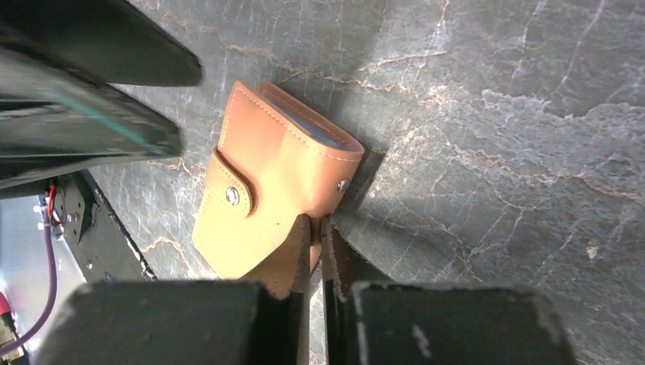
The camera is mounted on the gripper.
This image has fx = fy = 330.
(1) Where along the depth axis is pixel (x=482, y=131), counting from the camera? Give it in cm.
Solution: about 11.6 cm
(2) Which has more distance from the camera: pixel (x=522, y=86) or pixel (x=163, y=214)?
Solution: pixel (x=163, y=214)
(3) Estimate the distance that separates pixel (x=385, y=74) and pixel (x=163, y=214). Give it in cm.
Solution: about 20.3 cm
